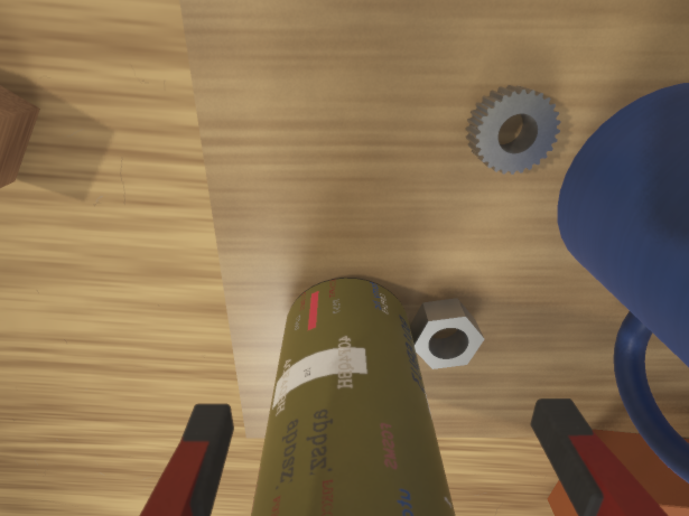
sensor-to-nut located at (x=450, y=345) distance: 18.5 cm
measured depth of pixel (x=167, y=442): 22.2 cm
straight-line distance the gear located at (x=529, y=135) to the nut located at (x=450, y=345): 9.2 cm
